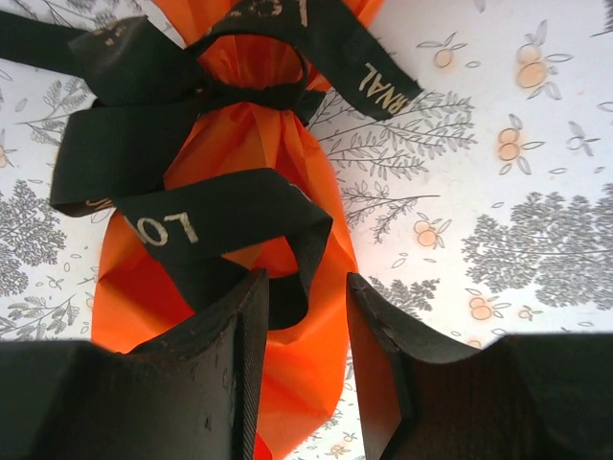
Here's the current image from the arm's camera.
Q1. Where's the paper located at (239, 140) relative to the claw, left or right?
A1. Left

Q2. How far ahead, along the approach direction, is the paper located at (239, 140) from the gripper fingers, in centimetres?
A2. About 3.9 cm

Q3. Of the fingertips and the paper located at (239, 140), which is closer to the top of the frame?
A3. The paper located at (239, 140)

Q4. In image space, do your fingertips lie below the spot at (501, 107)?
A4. Yes

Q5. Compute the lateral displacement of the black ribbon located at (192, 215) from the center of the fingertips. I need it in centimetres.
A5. 3.4 cm left

